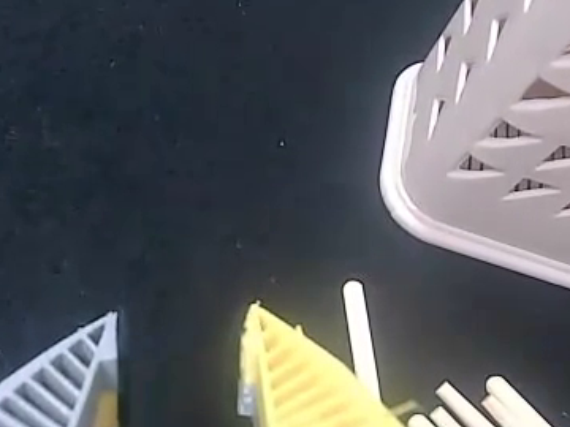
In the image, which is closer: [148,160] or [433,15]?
[148,160]

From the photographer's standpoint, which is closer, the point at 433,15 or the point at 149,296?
the point at 149,296

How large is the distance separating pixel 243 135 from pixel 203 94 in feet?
0.062

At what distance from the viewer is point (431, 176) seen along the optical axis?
8.22 inches

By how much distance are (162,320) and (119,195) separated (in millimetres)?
39

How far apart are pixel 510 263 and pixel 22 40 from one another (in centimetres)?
16.3

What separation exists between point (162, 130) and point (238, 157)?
2.4 centimetres

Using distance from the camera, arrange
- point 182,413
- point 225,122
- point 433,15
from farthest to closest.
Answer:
point 433,15 > point 225,122 > point 182,413

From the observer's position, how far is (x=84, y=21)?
227mm

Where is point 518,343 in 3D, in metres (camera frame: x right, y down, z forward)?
(0.065, 0.037, 0.212)

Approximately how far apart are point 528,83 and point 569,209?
46mm

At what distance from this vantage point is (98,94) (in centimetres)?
21.5

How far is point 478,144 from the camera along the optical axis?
192mm

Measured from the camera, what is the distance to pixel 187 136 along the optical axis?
21.6 cm

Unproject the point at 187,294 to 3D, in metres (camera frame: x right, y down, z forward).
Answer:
(-0.026, 0.022, 0.191)

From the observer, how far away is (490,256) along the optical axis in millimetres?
222

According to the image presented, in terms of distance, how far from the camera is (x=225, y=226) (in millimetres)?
205

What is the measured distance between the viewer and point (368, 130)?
0.778ft

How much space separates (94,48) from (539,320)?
0.514ft

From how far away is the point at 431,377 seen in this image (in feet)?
0.654

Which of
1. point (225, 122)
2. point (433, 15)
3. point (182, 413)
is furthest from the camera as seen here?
point (433, 15)

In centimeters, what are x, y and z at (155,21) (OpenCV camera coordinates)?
(-4.2, -6.4, 23.6)

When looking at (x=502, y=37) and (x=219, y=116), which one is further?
(x=219, y=116)
